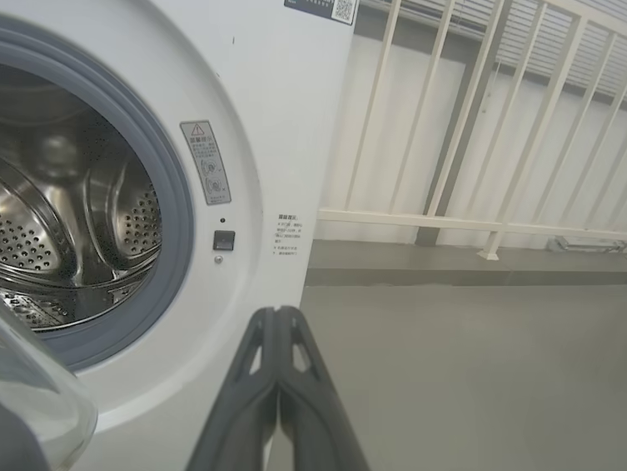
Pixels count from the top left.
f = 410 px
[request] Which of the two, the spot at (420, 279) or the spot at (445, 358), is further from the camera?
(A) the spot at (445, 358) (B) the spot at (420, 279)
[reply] (B) the spot at (420, 279)
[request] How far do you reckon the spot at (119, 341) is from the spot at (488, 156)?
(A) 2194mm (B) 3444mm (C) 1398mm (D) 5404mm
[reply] (C) 1398mm
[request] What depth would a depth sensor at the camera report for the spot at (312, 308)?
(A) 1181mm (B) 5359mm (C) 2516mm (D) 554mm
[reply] (A) 1181mm
